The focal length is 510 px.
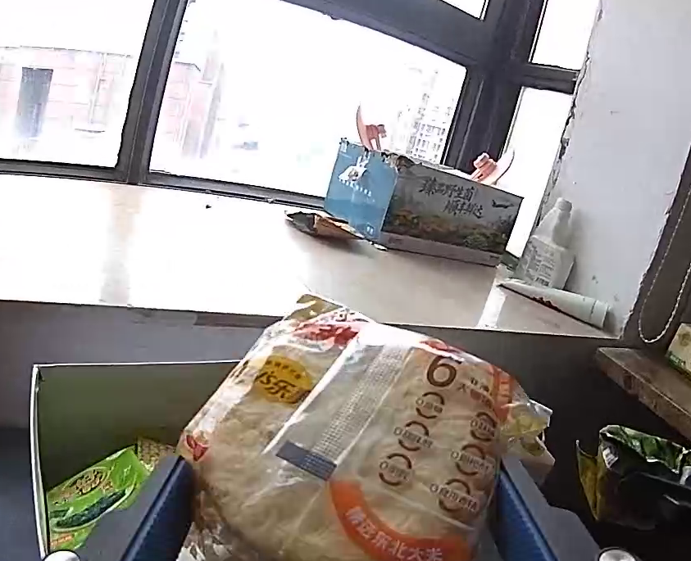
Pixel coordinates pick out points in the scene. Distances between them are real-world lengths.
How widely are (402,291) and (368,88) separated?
58.5 cm

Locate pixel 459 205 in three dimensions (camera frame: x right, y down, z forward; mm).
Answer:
(208, -140, 902)

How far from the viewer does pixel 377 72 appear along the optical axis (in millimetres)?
1043

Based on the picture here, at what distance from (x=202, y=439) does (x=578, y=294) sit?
0.832 m

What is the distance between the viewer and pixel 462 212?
91.2cm

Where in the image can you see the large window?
(269, 8)

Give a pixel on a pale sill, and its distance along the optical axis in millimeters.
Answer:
(23,246), 467 millimeters

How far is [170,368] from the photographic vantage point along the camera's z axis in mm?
363

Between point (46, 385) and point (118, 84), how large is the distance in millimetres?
716

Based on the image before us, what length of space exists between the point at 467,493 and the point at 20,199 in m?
0.738

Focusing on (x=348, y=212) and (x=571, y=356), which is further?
(x=348, y=212)

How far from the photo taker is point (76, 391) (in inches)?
12.72

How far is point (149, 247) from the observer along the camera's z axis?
566mm

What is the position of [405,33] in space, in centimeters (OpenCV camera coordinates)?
(12.9, -53.7, 99.6)

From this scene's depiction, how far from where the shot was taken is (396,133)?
1.121m

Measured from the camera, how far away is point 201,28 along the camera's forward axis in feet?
2.792

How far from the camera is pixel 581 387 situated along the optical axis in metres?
0.751

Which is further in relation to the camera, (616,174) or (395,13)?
(395,13)

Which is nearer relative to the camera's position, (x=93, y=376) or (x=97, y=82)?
(x=93, y=376)
